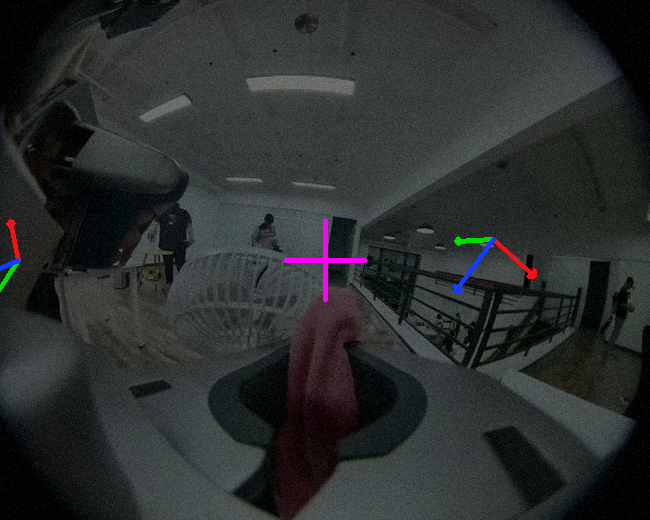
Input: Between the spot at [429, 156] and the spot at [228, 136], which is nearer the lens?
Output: The spot at [429, 156].
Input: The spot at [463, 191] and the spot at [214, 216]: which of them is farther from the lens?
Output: The spot at [214, 216].
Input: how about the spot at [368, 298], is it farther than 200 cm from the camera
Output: Yes.
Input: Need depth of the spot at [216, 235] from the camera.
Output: 538 cm.
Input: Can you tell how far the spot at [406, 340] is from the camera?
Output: 175 cm.
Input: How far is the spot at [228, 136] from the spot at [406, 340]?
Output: 567 cm.
